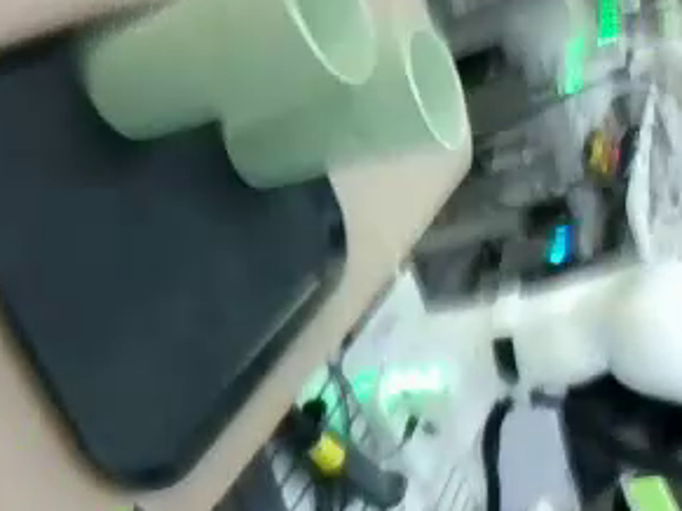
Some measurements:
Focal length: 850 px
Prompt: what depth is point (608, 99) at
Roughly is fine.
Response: Roughly 8 ft

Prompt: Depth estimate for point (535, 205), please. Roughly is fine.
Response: Roughly 8 ft

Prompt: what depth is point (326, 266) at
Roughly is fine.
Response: Roughly 2 ft

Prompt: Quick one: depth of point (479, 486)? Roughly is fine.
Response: Roughly 4 ft

